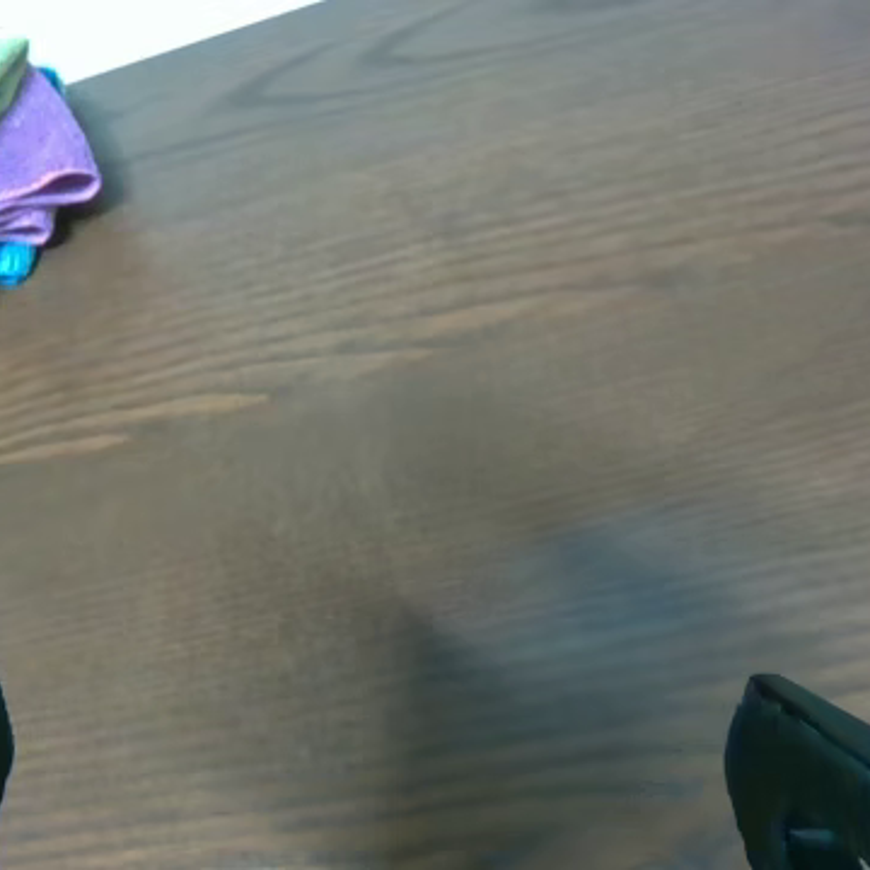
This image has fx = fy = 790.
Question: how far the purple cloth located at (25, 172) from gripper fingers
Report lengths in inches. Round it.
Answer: 15 inches away.

